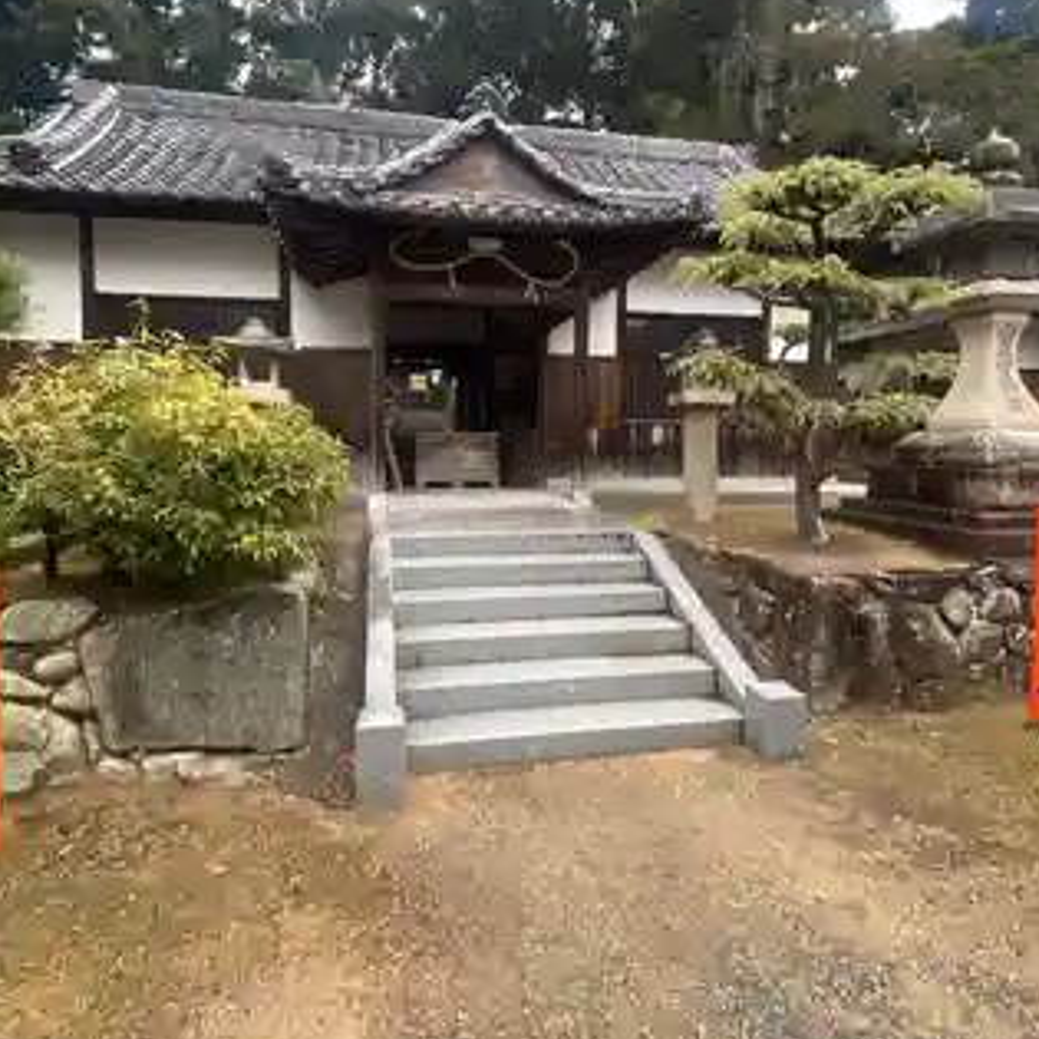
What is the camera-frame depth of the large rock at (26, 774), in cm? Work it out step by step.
Edges: (18, 750), (18, 797)
Real span across the line of sight ≈ 21.6 cm
Span in pixels = 797 − 750 = 47 px
Focal length ≈ 880 px
Depth = focal length × real span / span in pixels = 880 × 21.6 / 47 = 404.4 cm
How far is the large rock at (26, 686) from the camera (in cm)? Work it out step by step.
Edges: (0, 683), (48, 690)
Real span across the line of sight ≈ 23.2 cm
Span in pixels = √((48 − 0)² + (690 − 683)²) = 49 px
Depth = focal length × real span / span in pixels = 880 × 23.2 / 49 = 416.7 cm
